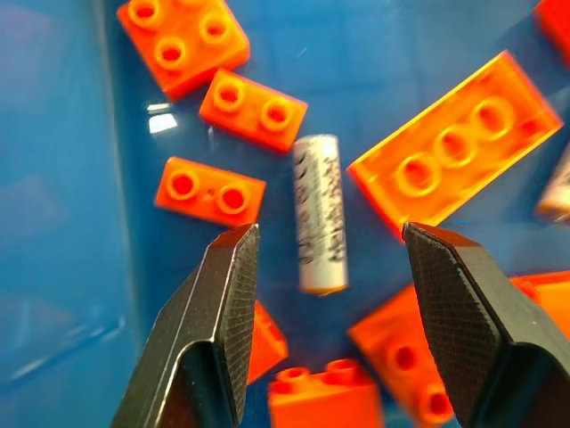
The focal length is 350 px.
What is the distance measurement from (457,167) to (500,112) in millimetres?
25

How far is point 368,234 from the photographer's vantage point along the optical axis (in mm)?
124

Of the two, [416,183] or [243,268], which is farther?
[416,183]

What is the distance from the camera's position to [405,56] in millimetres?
130

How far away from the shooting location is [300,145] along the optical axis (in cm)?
11.5

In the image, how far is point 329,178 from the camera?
0.370 ft

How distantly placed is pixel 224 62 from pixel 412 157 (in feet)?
0.234

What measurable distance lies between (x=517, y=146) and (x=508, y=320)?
0.083 m

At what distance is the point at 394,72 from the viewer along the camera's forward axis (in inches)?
5.06

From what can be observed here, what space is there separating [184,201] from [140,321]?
4.2cm

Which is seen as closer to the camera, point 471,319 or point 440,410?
point 471,319

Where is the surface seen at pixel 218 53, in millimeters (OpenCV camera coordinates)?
(-21, -54, 119)

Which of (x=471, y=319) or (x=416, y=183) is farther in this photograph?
(x=416, y=183)

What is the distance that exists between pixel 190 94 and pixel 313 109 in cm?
4.4

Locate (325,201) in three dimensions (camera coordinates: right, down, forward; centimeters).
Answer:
(1.4, -0.4, 11.2)

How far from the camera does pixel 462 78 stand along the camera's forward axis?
0.128 metres

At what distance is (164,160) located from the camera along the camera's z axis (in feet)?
0.395

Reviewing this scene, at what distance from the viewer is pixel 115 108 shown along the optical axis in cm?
12.1

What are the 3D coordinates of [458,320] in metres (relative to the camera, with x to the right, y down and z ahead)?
(0.037, 0.022, 0.072)

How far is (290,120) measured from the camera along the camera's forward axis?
0.120m
